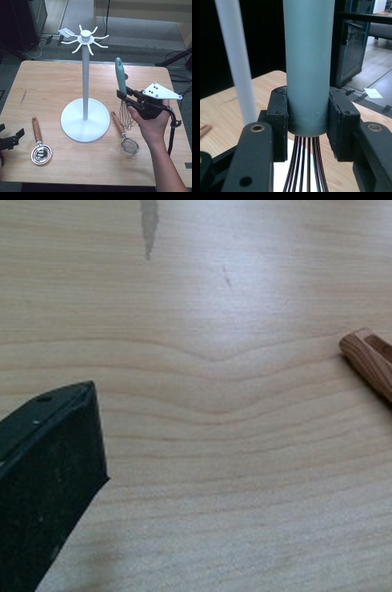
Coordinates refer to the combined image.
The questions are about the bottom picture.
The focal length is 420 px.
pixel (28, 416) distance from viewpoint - 7.8 centimeters
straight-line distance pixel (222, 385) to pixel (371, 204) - 20.2 centimeters
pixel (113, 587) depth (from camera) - 10.9 centimeters
